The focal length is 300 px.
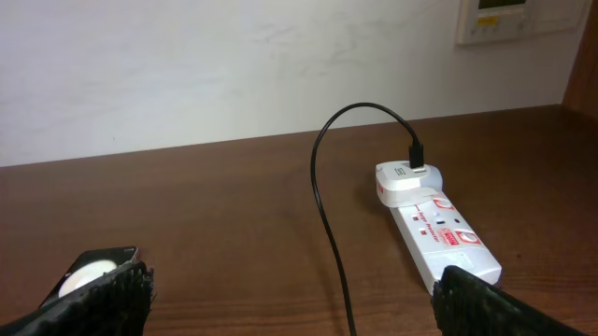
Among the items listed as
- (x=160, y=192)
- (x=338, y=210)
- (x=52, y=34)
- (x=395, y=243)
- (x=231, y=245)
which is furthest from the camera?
(x=52, y=34)

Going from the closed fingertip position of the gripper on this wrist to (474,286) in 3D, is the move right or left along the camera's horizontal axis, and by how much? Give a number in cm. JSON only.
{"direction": "right", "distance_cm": 4.6}

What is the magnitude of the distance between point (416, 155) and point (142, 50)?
492mm

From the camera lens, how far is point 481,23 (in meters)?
0.53

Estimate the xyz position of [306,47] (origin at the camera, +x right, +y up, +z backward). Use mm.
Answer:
(17, 215, -542)

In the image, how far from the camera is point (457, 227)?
1.011 ft

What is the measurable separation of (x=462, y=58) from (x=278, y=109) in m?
0.36

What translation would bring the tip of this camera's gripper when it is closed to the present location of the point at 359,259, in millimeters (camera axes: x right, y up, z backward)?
(66, -63, -224)

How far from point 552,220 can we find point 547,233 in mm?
27

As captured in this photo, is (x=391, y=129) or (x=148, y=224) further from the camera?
(x=391, y=129)

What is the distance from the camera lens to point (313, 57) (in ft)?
1.81

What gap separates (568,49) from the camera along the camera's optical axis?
1.822 ft

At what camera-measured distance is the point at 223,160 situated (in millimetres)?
554

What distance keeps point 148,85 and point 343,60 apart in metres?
0.37

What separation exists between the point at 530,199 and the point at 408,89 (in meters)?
0.29

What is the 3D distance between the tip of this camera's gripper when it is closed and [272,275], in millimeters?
232

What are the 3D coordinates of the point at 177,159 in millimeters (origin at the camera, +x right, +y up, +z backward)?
(-226, 15, -579)

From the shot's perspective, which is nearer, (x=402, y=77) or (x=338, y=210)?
(x=338, y=210)

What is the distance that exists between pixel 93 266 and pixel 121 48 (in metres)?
0.38

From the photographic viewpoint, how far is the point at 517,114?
0.59 meters

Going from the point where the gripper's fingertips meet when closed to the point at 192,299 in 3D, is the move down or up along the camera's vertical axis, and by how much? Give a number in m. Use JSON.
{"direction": "down", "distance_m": 0.095}

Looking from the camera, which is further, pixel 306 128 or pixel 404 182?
pixel 306 128

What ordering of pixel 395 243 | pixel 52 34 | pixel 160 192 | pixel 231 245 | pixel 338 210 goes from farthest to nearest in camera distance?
pixel 52 34 > pixel 160 192 > pixel 338 210 > pixel 231 245 > pixel 395 243

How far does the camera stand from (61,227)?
0.42 meters

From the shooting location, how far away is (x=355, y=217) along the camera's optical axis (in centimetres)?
38.0

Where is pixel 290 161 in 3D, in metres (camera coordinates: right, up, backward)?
(-0.011, 0.010, -0.524)

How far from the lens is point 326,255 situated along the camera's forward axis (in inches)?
12.96
